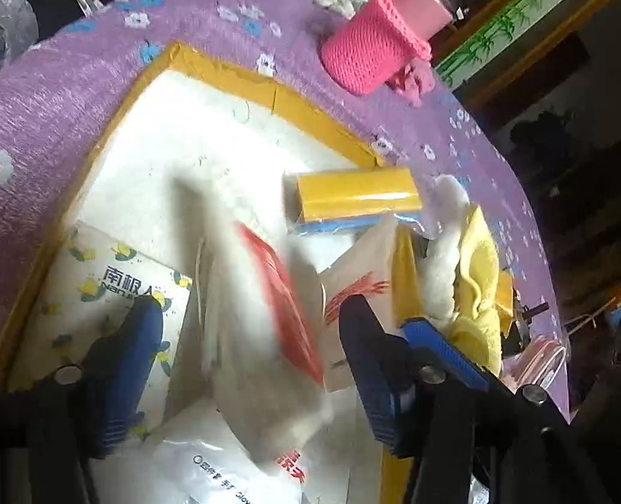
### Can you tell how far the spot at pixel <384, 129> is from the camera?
0.396 m.

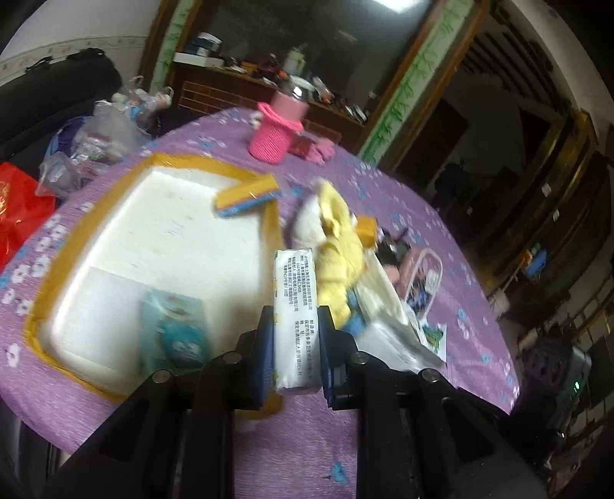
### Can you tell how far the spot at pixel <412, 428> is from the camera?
0.052 m.

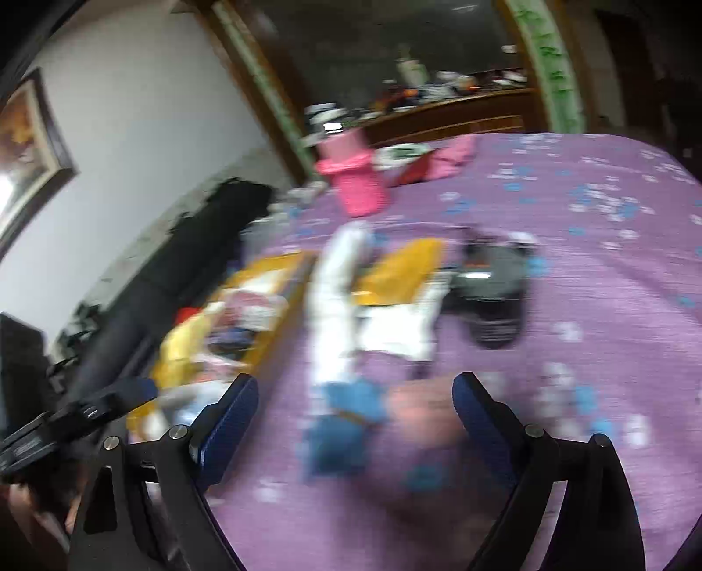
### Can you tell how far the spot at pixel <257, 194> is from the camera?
1.356 m.

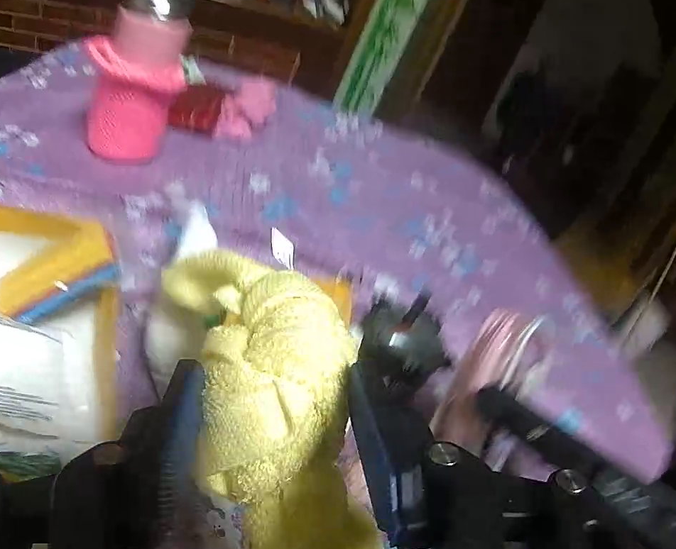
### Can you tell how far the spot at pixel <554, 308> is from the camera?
0.551 m.

